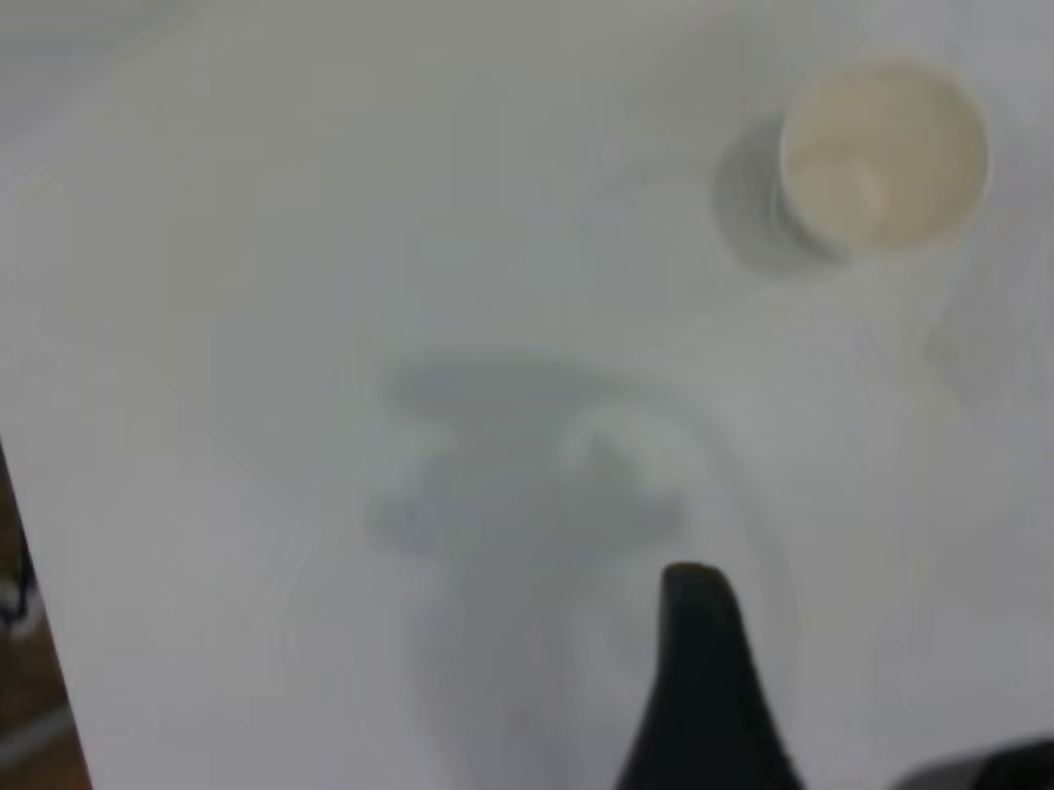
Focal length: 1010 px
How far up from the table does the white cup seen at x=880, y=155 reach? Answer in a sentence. The white cup seen at x=880, y=155 rises 7.0cm from the table.
